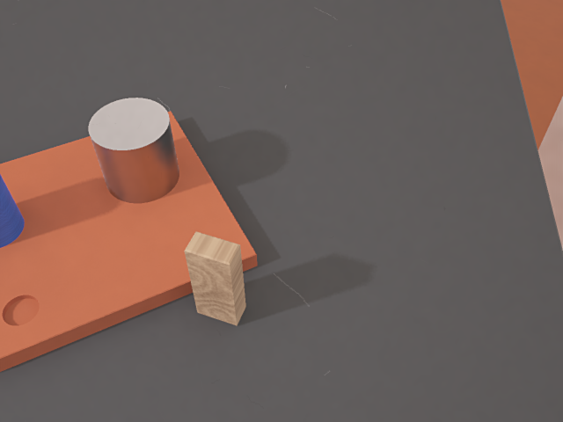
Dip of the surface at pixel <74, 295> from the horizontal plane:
0 degrees
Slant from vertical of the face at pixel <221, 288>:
0 degrees
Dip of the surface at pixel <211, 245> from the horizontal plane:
0 degrees
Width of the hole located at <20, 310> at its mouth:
1.9 cm
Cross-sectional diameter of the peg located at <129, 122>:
4.7 cm
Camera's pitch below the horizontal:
49 degrees
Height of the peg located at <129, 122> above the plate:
4.5 cm
